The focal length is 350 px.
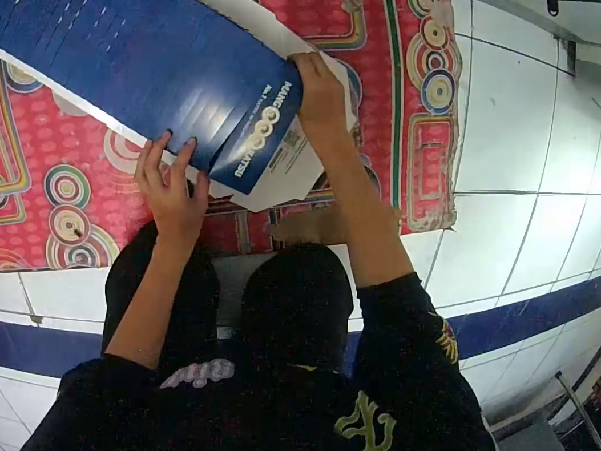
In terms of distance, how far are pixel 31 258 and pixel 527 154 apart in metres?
1.071

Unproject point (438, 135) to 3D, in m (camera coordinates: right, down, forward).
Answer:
(0.259, -0.156, 0.593)

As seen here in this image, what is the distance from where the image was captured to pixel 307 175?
22.62 inches

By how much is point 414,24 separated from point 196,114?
15.59 inches

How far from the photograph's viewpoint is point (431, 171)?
2.049ft

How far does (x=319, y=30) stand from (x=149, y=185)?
0.339 m

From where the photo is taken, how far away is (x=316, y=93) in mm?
391

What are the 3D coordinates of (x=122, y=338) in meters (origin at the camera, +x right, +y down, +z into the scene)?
(-0.199, 0.135, 0.355)

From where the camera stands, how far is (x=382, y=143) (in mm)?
591

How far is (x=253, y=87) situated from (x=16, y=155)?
43.1cm

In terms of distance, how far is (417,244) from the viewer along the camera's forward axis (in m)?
0.726

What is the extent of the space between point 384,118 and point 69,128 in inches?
20.42

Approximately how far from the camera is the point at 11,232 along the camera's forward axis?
49.9 cm

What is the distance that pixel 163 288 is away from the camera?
1.285ft

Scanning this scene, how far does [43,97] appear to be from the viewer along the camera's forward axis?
1.388ft

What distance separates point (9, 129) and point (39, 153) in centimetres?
7.4

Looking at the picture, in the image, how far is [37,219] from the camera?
1.650 ft

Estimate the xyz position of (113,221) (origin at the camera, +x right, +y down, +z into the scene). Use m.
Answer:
(-0.313, -0.005, 0.536)
